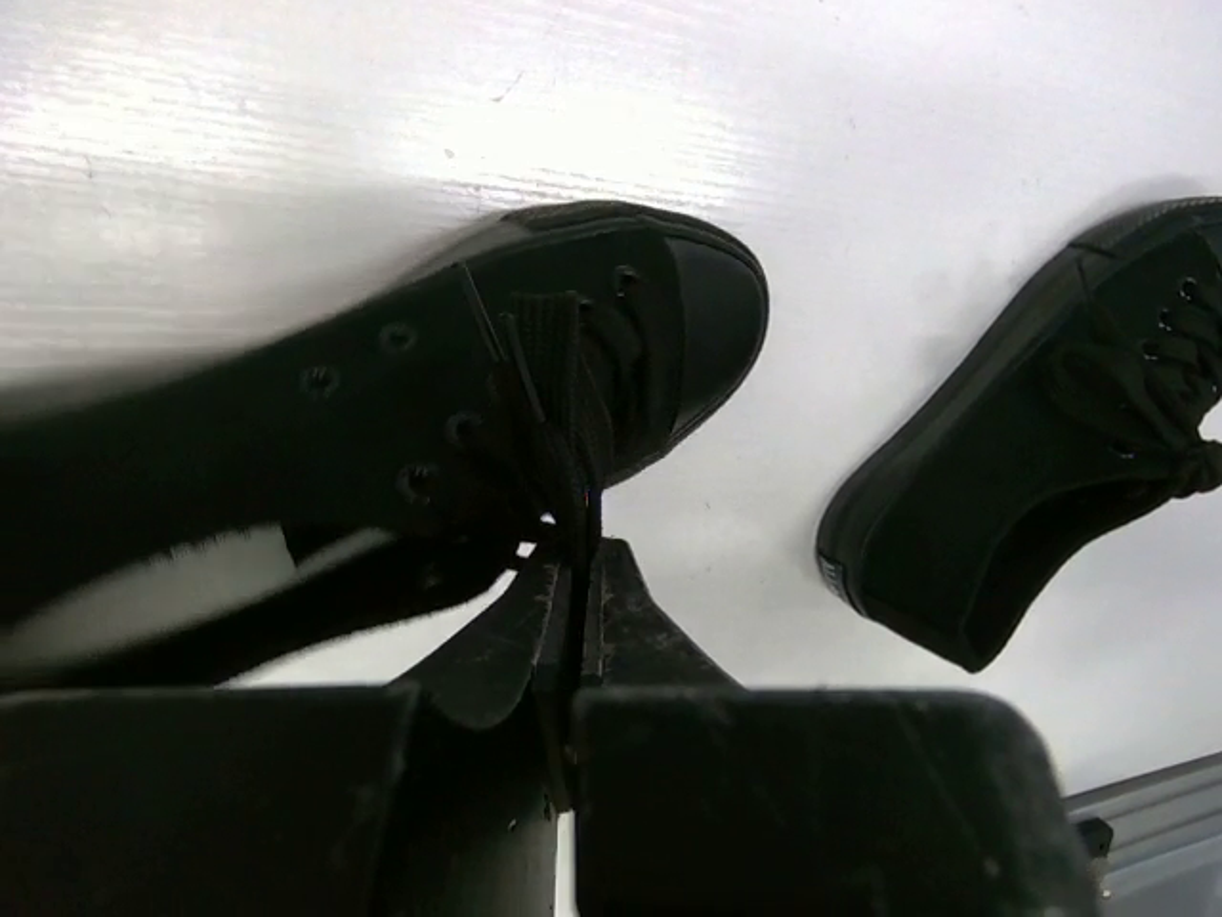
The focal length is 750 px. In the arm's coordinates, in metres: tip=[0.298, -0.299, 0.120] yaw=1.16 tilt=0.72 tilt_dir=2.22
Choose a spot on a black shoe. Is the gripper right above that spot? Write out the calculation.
Black shoe: at (1058, 434)
Where the gripper would land: (506, 472)
Offset right in the picture ≈ 0.211 m
Offset up in the picture ≈ -0.009 m, after correcting for the viewing angle (in raw pixels, the point is above the landing spot)
Picture right, in the arm's axes = (cos(yaw), sin(yaw)) = (cos(1.16), sin(1.16)) = (0.399, 0.917)
Picture up, in the arm's axes = (-sin(yaw), cos(yaw)) = (-0.917, 0.399)
Move = offset right × picture right + offset up × picture up = 0.211 × (0.399, 0.917) + (-0.009) × (-0.917, 0.399) = (0.092, 0.190) m
New position = tip + move = (0.298, -0.299) + (0.092, 0.190) = (0.390, -0.109) m
Length of the move = √(0.092² + 0.190²) = 0.211 m
Lined up (within 0.02 m)? 0.211 ≥ 0.02, so no
